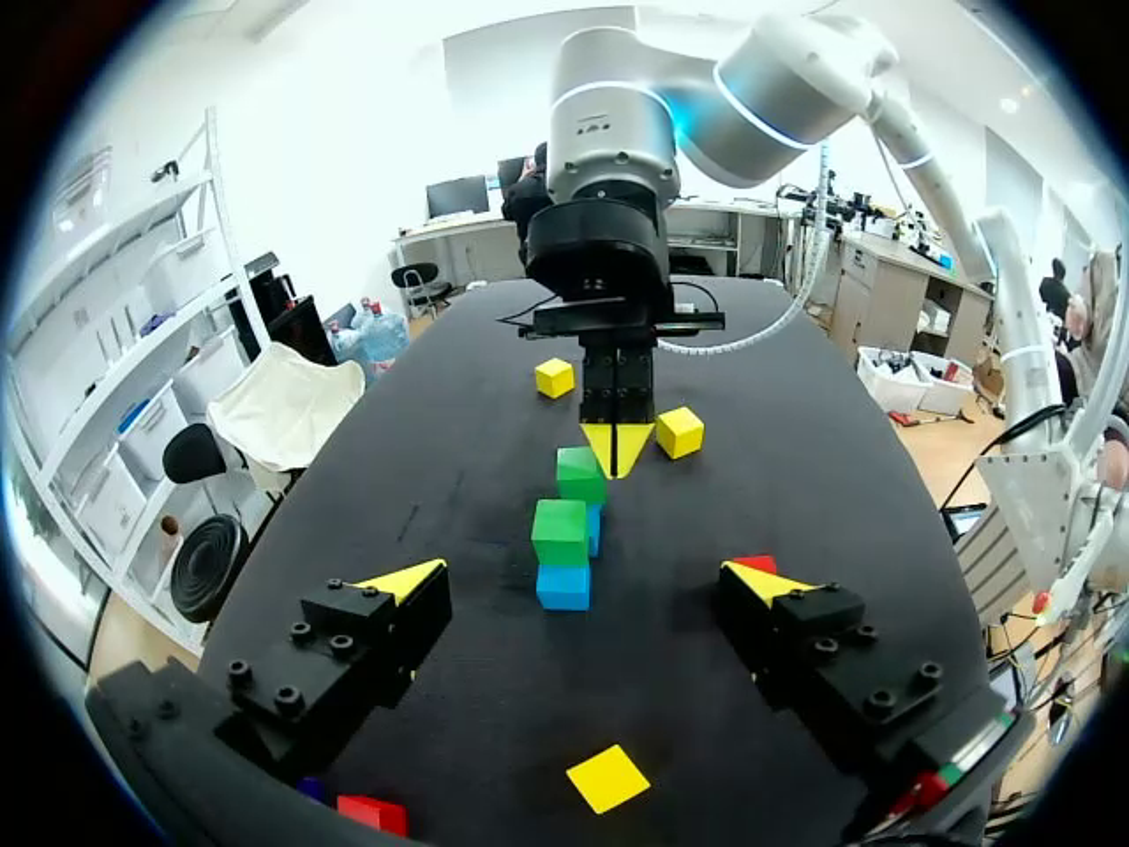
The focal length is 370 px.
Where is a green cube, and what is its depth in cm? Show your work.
Location: (561, 519)
Endpoints: (560, 500), (560, 565)
Size in pixels = 565 - 500 = 65 px
Real size ~ 4.0 cm
Depth = focal length * real size / size in pixels = 370 * 4.0 / 65 = 22.8 cm
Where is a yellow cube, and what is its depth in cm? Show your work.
Location: (680, 427)
Endpoints: (658, 441), (700, 423)
Size in pixels = sqrt((700 - 658)**2 + (441 - 423)**2) = 46 px
Real size ~ 4.1 cm
Depth = focal length * real size / size in pixels = 370 * 4.1 / 46 = 33.0 cm
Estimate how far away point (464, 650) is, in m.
0.207
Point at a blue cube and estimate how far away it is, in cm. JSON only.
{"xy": [561, 586], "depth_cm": 21.0}
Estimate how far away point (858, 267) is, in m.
1.404
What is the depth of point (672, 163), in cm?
19.9
